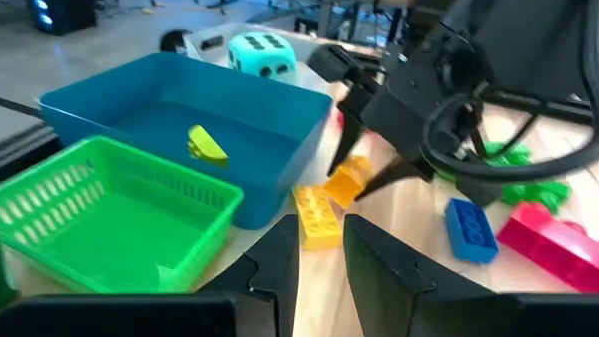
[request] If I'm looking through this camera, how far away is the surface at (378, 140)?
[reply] The depth is 17.7 in.
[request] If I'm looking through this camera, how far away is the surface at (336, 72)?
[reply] The depth is 10.1 in.
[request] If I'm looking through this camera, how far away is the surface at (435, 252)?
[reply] The depth is 11.8 in.
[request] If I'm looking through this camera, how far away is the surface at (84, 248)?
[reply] The depth is 10.0 in.
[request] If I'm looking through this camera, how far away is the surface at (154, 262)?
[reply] The depth is 10.0 in.
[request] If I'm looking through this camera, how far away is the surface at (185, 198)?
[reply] The depth is 10.7 in.
